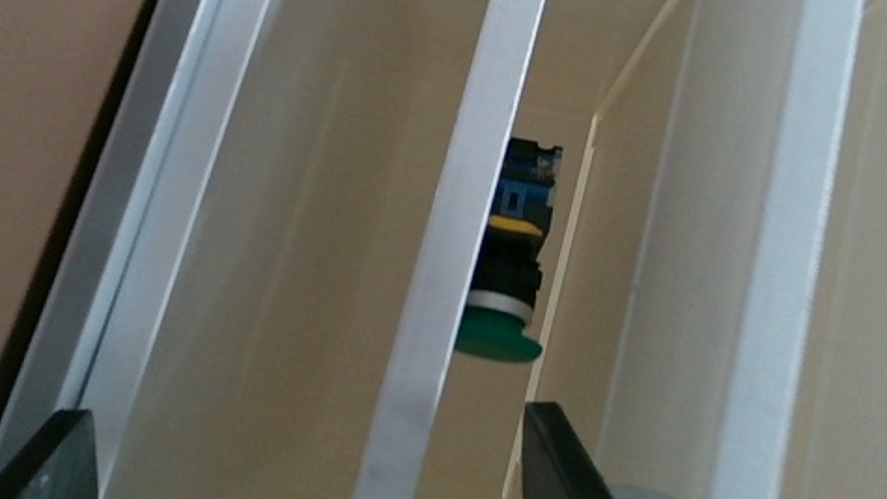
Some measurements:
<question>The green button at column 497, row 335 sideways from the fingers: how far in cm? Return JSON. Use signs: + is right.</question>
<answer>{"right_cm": 5.5}</answer>
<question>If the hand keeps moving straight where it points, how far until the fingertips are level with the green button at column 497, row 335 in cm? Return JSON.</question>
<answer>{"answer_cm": 7.1}</answer>
